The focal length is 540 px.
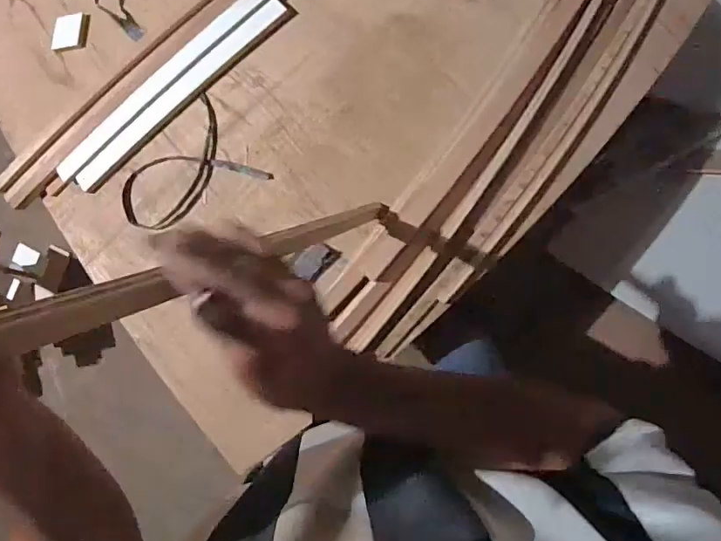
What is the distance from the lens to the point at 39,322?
0.741 ft

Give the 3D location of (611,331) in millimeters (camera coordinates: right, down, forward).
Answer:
(602, 163, 1176)

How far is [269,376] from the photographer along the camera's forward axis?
342 mm

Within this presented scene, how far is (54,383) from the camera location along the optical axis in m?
1.583

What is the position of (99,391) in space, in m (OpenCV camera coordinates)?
(-0.858, 0.440, 1.634)

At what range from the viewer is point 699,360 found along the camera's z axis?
0.949 metres

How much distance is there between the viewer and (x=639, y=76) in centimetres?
77.5

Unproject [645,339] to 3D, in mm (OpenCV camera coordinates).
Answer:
(652, 176, 1092)

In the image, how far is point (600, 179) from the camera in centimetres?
120.3

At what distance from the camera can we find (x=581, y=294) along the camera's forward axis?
4.082 feet

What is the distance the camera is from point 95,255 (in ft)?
2.658

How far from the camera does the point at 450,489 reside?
0.359 meters
